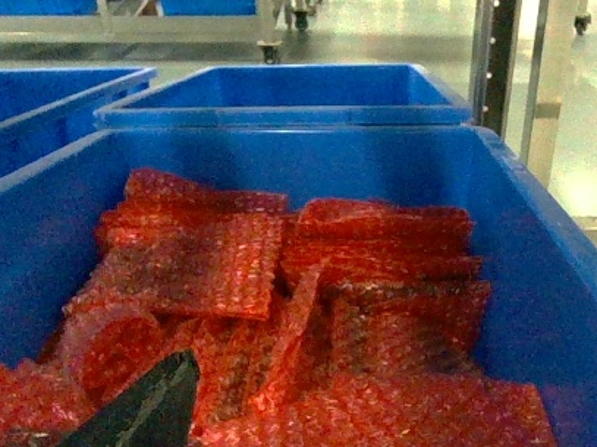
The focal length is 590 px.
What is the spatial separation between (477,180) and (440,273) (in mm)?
86

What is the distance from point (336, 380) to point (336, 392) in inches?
1.36

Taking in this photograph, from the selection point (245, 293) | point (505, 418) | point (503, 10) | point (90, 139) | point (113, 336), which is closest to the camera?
point (505, 418)

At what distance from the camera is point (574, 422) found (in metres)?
0.229

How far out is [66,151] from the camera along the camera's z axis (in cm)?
47.4

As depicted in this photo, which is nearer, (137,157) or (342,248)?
(342,248)

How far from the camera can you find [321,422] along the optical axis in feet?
0.856

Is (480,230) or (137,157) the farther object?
(137,157)

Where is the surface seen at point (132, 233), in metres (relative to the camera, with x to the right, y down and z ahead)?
(-0.127, 0.008, 0.478)

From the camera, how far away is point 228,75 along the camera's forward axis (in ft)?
3.180

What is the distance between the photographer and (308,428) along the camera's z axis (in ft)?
0.851

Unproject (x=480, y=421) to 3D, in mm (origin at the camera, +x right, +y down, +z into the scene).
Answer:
(79, 86, 246)

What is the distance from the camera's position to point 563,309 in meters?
0.251

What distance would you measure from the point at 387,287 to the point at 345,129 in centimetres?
16.5

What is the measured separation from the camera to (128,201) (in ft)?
1.657

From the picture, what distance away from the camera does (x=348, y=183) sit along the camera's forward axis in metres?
0.532

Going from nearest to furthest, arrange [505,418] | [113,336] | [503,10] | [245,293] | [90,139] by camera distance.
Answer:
[505,418], [113,336], [245,293], [90,139], [503,10]

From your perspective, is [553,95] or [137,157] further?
[553,95]

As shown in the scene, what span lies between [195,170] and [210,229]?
95 millimetres

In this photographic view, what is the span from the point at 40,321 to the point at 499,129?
61.5 centimetres

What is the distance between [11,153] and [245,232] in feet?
0.909

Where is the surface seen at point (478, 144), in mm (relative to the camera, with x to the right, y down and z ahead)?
(149, -66, 473)

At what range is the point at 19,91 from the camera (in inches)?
39.72
